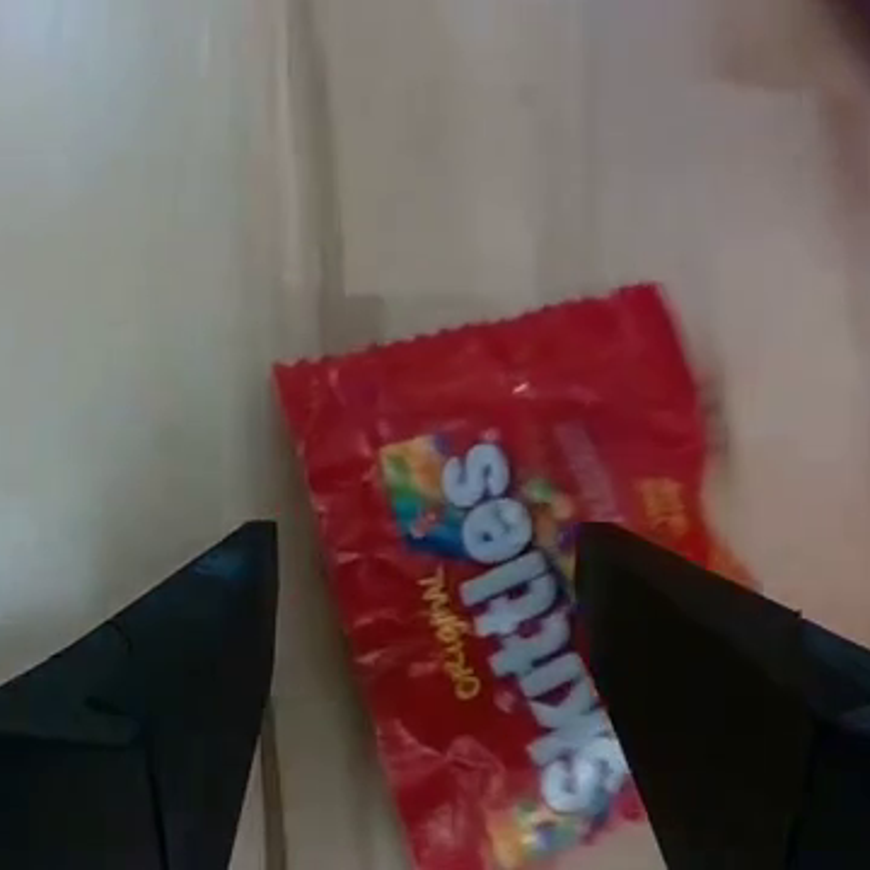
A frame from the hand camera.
Operator: how far is the red packet seen at 503,431 away from the gripper tips
Answer in centimetres. Reply in plain English.
Robot: That's about 2.4 centimeters.
